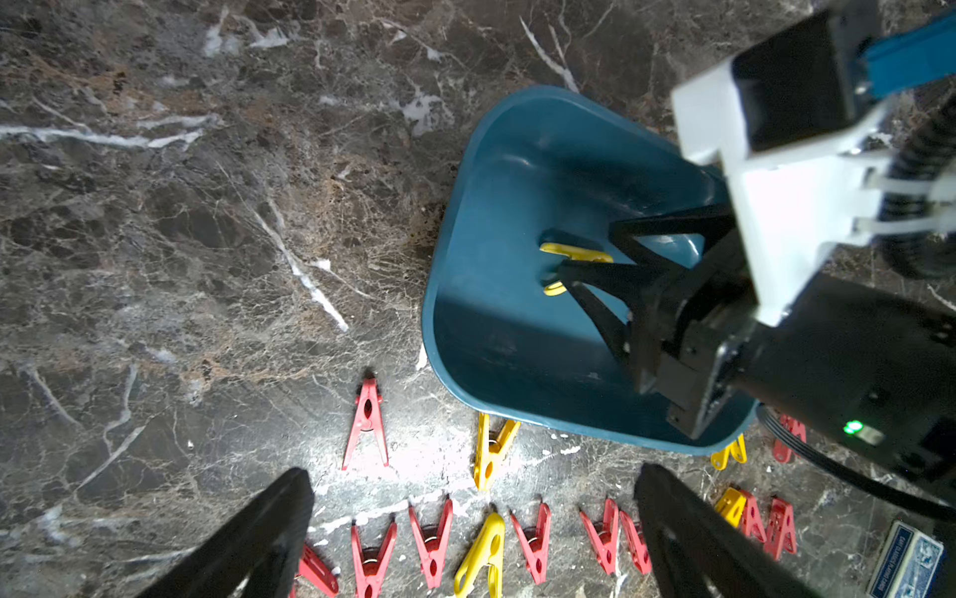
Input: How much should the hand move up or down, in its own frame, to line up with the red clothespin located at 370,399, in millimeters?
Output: down by 67 millimeters
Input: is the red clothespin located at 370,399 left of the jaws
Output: yes
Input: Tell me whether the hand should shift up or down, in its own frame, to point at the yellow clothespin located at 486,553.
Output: down
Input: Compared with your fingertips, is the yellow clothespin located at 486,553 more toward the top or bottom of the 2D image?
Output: bottom
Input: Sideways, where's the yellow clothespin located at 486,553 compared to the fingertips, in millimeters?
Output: right by 12 millimeters
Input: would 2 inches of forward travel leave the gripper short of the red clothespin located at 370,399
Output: yes
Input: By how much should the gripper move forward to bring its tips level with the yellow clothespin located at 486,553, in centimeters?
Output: 7.4 centimeters
